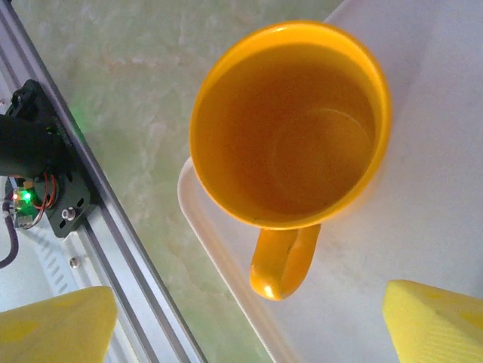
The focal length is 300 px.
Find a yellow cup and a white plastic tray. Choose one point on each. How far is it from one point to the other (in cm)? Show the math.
Yellow cup: pixel (290, 125), depth ≈ 19.7 cm
White plastic tray: pixel (415, 226), depth ≈ 17.4 cm
Offset across the image ≈ 9.6 cm
Depth offset = 19.7 − 17.4 = 2.3 cm
Straight-line distance = √(offset across the image² + depth offset²) = √(9.6² + 2.3²) = 9.9 cm
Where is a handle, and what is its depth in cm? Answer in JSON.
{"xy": [284, 252], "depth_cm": 13.1}
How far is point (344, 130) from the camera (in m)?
0.187
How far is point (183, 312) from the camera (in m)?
0.244
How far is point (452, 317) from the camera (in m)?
0.066
